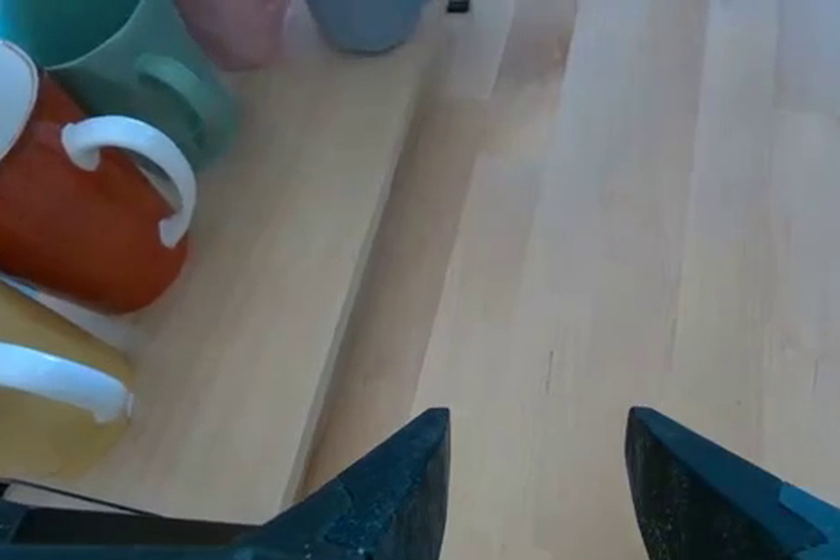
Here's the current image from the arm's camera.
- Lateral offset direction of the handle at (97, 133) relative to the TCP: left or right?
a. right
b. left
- b
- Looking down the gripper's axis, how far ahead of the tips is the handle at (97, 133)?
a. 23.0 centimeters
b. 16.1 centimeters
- b
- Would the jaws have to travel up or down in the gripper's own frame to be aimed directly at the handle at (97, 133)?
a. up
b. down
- a
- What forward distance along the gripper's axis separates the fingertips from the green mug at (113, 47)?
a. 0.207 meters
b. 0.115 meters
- a
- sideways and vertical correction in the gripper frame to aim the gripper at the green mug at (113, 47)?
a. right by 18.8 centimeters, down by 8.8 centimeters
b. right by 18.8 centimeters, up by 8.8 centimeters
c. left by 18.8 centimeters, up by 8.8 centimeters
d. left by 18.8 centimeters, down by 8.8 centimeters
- c
